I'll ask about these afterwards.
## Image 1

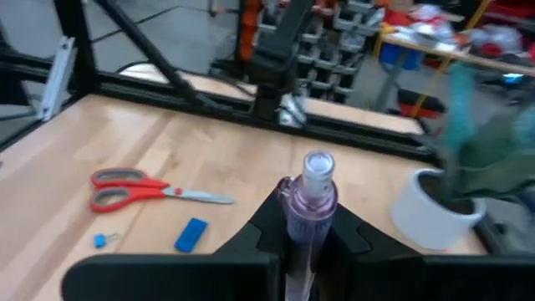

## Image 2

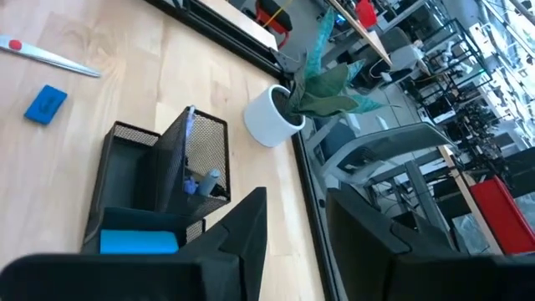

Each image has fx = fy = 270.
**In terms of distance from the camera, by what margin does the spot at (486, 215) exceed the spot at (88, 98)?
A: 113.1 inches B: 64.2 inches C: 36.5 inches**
B

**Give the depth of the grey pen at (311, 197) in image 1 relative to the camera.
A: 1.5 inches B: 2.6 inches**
B

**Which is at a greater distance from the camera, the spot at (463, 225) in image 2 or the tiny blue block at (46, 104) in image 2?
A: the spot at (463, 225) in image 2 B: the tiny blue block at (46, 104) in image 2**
A

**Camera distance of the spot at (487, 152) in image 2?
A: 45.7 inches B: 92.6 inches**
B

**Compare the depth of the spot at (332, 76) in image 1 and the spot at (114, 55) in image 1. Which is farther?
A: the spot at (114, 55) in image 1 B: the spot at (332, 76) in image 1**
A

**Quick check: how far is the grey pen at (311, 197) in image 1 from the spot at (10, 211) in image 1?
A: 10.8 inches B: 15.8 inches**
B

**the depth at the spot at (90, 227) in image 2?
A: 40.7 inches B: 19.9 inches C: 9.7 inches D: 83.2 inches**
C

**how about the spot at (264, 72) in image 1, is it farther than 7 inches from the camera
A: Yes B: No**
A

